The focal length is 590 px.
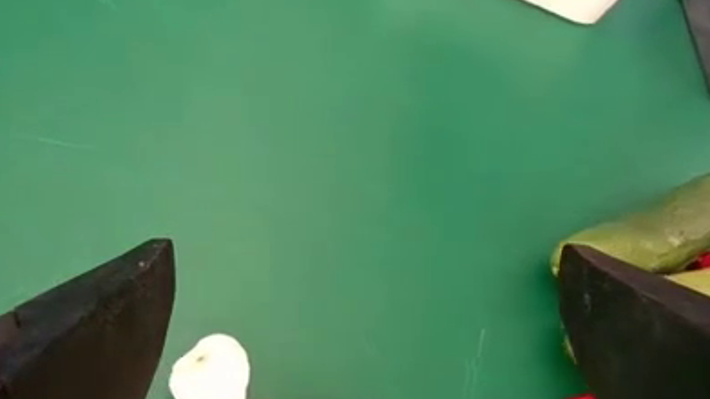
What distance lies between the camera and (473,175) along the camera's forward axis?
374 mm

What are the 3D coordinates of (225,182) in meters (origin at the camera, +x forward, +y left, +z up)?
(0.313, 0.070, 0.009)

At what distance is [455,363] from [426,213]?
87 mm

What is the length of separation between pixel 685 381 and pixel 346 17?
1.258 feet

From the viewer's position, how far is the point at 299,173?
332mm

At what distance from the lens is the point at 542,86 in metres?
0.449

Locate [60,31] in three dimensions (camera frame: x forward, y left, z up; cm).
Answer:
(33.4, 17.8, 10.1)

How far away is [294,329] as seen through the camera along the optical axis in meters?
0.280

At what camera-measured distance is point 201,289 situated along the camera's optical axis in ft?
0.903

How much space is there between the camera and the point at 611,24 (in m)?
0.529

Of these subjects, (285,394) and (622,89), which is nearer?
(285,394)

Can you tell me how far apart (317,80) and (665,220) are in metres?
0.220

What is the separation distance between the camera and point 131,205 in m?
0.287

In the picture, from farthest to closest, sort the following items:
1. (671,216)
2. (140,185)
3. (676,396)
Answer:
(671,216)
(140,185)
(676,396)

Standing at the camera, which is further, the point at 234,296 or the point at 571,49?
the point at 571,49

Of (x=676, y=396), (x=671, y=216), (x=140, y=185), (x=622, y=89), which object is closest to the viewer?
(x=676, y=396)

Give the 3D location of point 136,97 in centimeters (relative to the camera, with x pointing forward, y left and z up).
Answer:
(32.5, 12.6, 5.9)

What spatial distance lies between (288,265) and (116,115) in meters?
0.128

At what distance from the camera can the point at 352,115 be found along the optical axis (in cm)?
37.1

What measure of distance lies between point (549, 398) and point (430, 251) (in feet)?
0.303

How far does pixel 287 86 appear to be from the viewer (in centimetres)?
36.6

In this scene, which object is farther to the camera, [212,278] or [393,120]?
[393,120]

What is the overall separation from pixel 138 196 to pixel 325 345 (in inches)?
4.69
